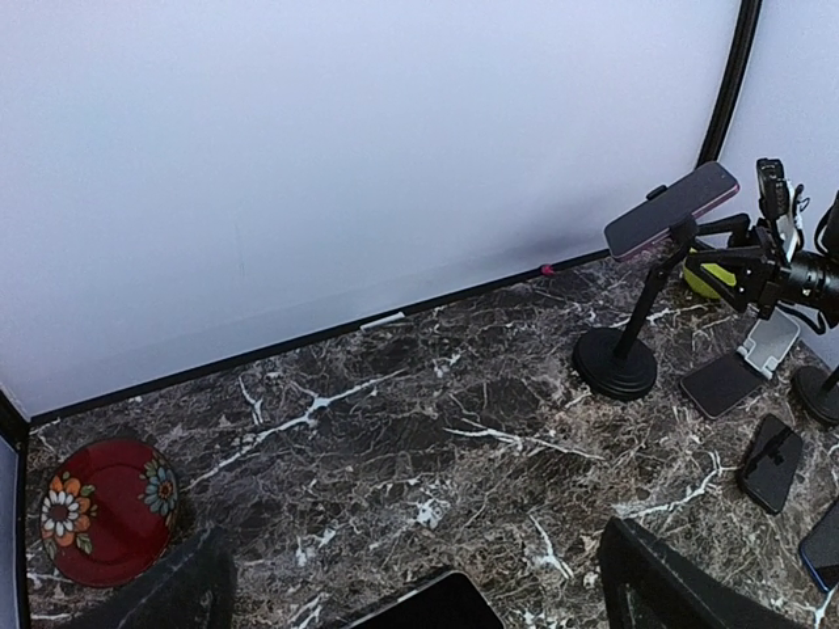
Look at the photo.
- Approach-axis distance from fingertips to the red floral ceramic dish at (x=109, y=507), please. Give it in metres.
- ~0.169 m
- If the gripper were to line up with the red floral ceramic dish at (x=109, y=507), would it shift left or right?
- Left
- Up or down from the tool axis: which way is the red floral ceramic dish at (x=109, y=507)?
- Down
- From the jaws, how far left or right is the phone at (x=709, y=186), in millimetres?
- 278 mm to the right
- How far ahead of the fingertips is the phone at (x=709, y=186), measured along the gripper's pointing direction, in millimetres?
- ~304 mm
